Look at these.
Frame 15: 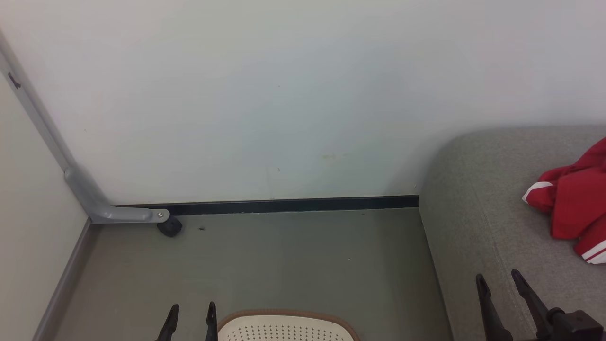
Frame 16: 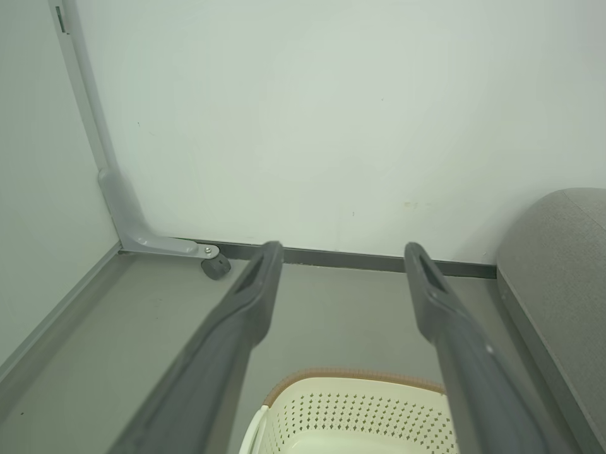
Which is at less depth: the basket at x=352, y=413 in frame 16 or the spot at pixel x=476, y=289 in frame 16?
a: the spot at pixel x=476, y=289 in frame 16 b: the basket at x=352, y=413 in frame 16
b
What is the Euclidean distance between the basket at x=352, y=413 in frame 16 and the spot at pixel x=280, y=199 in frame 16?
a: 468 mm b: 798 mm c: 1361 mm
a
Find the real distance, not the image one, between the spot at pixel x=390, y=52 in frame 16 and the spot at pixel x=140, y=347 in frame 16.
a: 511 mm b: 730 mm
b
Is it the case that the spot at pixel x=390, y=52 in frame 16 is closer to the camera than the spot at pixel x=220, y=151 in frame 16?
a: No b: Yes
b
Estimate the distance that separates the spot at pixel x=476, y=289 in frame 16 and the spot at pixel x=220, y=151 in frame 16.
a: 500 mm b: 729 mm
b
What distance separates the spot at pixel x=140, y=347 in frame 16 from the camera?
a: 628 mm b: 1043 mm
a
